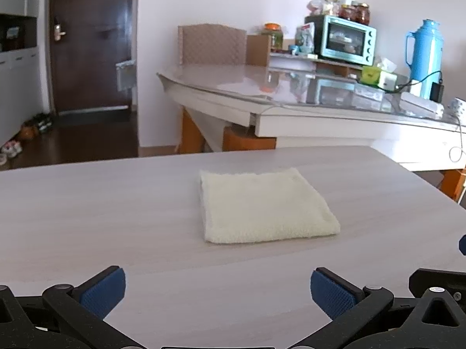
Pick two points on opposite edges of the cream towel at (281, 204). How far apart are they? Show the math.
Physical size ≈ 15.4 cm
Edge pixels: (201, 208), (326, 203)
Apparent size = √((326 - 201)² + (208 - 203)²) = 125 px
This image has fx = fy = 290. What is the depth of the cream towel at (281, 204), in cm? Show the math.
Depth = focal length · physical size / apparent size = 290 · 15.4 / 125 = 35.7 cm
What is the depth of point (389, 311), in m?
0.076
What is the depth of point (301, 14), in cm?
173.7
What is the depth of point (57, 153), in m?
2.099
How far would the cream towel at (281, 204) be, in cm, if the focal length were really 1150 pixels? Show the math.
Depth = focal length · physical size / apparent size = 1150 · 15.4 / 125 = 141.7 cm
